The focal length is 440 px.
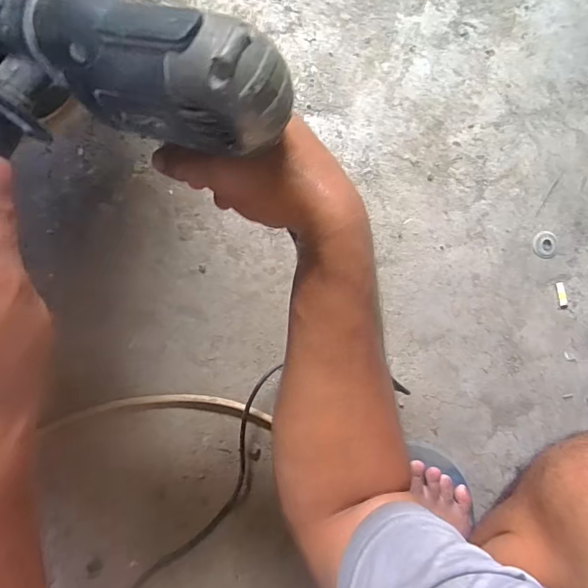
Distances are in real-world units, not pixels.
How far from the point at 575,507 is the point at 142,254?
54.2 cm

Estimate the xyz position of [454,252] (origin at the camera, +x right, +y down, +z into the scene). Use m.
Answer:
(0.225, -0.058, 0.571)

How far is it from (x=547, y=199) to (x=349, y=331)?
441mm

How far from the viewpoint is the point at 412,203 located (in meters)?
0.580

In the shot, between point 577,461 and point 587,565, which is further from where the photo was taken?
point 577,461

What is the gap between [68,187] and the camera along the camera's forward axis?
0.622m

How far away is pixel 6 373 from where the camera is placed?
247 millimetres

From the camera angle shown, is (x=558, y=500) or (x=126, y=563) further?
(x=126, y=563)

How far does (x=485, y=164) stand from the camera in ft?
1.870

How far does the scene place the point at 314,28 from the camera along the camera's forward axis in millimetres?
586

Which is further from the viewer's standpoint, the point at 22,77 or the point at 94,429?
the point at 94,429

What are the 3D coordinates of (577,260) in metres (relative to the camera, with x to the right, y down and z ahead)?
(0.403, -0.048, 0.557)

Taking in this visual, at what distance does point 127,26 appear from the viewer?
0.223m

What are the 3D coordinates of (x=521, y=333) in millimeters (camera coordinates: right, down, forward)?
(317, 53, 558)

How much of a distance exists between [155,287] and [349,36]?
427 mm

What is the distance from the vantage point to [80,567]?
62.3 centimetres

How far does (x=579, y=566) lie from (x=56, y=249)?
0.657 metres

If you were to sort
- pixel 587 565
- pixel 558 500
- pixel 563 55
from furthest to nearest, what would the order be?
1. pixel 563 55
2. pixel 558 500
3. pixel 587 565

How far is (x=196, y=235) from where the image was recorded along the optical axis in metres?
0.589

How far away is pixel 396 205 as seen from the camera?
0.585m

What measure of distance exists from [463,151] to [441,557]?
50.3cm

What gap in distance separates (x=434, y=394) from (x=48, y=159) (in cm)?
59.7

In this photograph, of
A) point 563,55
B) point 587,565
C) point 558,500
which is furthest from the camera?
point 563,55
